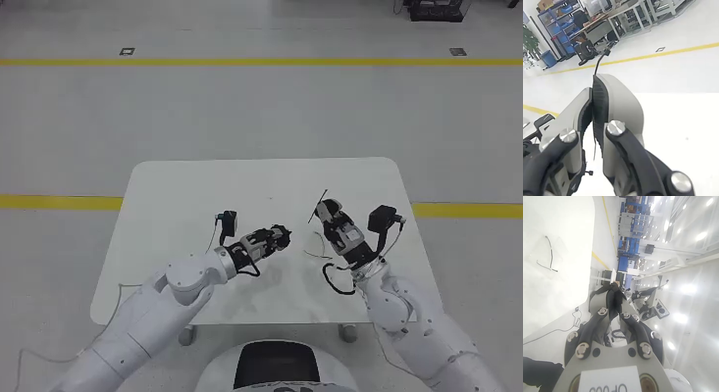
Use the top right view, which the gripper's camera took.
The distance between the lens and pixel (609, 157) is 9cm.
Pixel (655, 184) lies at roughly 7cm from the camera.
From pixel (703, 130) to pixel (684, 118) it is 6cm.
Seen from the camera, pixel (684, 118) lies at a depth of 53cm.
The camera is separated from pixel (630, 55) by 325cm.
